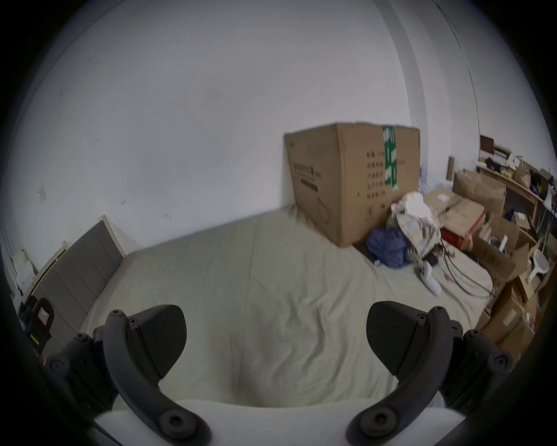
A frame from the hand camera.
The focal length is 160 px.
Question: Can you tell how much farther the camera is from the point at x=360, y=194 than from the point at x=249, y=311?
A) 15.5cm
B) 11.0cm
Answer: B)

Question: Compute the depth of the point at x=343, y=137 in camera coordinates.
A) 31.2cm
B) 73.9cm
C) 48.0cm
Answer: C)

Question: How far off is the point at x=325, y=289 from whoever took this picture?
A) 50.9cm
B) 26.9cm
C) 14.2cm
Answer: A)

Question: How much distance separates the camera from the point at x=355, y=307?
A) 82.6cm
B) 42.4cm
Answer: B)

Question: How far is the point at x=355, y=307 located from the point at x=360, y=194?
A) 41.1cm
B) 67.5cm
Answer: A)

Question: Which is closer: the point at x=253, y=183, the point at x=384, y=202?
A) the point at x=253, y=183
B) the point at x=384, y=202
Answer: B)

